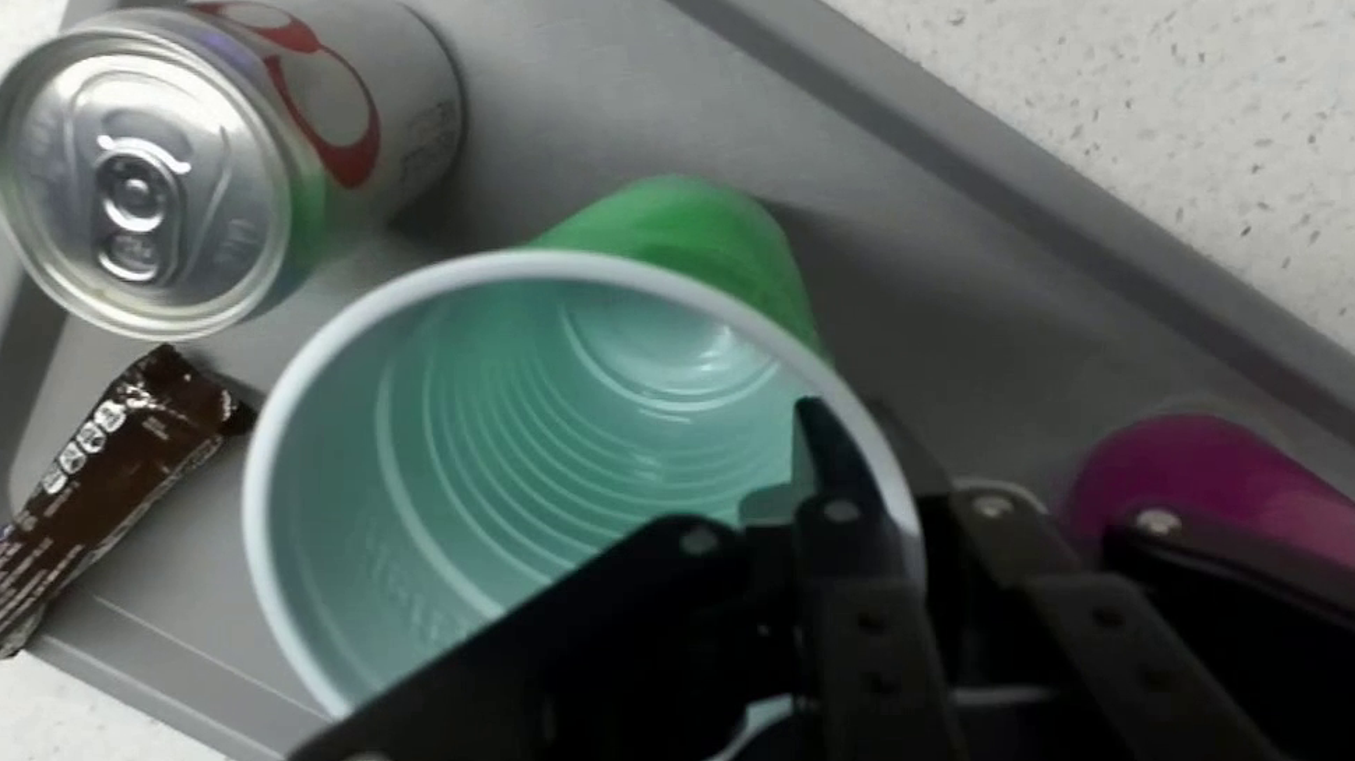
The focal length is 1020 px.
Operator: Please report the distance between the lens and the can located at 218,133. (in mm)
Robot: 168 millimeters.
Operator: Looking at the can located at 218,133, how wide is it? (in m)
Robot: 0.050 meters.
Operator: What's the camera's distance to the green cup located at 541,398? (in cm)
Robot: 22.5 centimeters.
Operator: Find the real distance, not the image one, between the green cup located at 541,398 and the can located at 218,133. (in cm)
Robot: 8.6 centimeters.
